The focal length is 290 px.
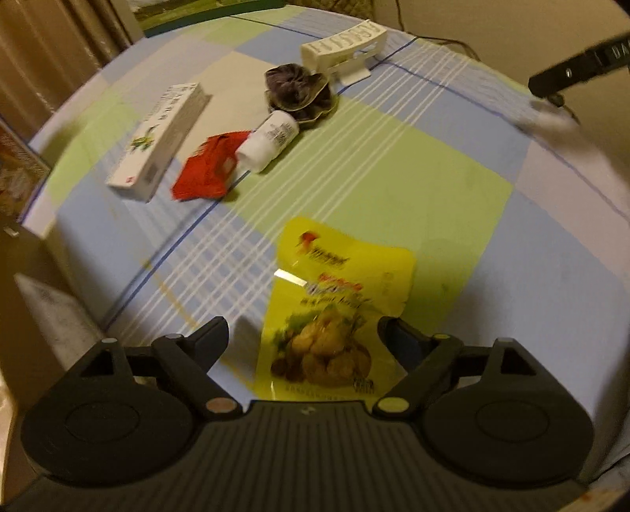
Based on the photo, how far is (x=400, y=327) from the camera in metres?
0.123

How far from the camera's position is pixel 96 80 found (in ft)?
1.180

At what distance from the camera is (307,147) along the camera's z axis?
0.721 ft

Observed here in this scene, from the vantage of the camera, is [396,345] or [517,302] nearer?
[396,345]

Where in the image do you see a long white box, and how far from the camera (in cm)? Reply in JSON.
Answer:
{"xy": [162, 142], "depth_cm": 21.7}

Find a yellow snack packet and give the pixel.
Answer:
(335, 315)

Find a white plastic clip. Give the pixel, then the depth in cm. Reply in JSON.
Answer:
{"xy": [343, 47], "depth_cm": 21.3}

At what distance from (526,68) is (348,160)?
73.8 centimetres

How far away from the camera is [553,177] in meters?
0.182

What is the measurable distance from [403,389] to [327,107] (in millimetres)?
222

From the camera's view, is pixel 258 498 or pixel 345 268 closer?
pixel 258 498

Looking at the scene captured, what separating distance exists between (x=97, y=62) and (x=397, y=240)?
1.411 metres

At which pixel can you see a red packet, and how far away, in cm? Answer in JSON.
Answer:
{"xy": [209, 169], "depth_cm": 19.5}

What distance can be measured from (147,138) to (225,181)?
0.310ft

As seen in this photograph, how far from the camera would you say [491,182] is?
0.188 metres

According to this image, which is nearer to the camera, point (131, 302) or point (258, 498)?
point (258, 498)

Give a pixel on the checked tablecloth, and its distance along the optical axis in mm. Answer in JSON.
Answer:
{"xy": [414, 166], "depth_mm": 201}

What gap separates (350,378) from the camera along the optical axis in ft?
0.467

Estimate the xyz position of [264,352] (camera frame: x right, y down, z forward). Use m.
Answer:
(-0.026, 0.058, 0.160)

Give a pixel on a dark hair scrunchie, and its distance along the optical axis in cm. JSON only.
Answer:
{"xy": [299, 93], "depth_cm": 20.5}

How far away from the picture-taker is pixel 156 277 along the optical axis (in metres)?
0.192

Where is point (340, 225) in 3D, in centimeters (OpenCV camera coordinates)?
(2.0, -1.6, 19.0)

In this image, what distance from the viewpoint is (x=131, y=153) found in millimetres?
211
